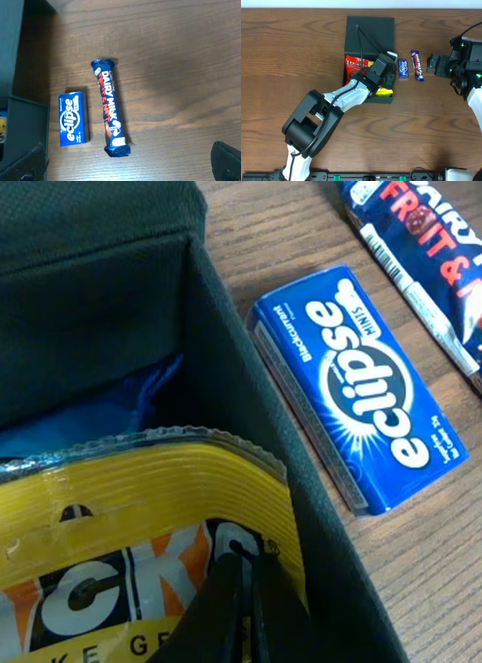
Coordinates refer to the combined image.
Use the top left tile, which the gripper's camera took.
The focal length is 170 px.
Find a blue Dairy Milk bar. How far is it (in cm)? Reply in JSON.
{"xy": [109, 107], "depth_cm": 24.1}
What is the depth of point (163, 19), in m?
0.286
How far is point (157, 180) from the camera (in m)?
0.233
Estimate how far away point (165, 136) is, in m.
0.244
